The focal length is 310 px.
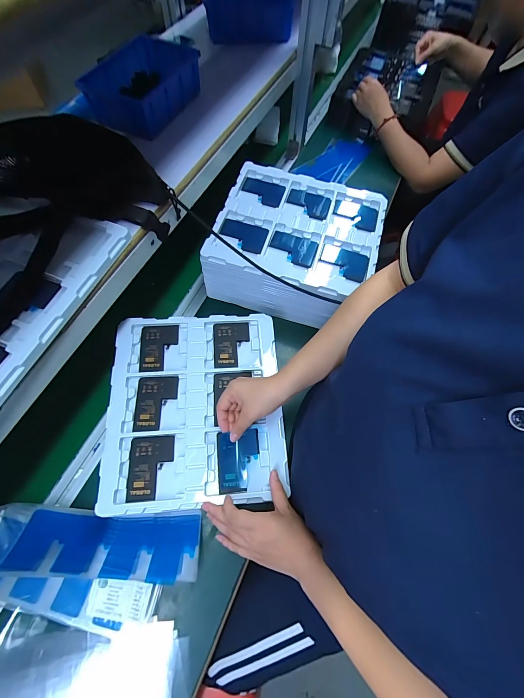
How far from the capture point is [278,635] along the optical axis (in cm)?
43.0

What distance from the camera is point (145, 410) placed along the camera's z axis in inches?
19.77

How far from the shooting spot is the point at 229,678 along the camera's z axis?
466mm

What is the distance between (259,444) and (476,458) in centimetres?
36.1

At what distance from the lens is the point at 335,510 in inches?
10.10

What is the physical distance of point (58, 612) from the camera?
42.0 cm

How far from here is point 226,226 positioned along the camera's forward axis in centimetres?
60.4

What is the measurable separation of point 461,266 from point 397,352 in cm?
7.1

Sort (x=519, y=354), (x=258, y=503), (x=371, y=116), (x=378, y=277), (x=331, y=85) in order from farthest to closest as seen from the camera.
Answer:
(x=331, y=85), (x=371, y=116), (x=258, y=503), (x=378, y=277), (x=519, y=354)

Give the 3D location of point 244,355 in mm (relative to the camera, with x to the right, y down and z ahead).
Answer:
(-31, 11, 555)

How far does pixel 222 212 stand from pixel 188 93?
0.230m

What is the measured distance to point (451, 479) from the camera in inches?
6.79

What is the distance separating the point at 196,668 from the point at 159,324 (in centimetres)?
52.1

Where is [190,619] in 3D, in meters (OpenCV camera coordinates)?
(-0.105, 0.398, 0.453)

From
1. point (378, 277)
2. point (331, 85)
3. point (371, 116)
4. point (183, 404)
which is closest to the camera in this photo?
point (378, 277)

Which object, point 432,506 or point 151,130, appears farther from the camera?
point 151,130

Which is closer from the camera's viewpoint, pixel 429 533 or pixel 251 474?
pixel 429 533

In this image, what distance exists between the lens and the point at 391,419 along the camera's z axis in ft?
0.694

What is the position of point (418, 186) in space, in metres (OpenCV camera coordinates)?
(0.432, -0.450, 0.853)

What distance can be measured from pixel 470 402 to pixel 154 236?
0.469 metres

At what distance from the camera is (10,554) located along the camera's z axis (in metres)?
0.410

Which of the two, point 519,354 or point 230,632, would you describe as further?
point 230,632

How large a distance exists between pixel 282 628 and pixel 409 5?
1795 millimetres
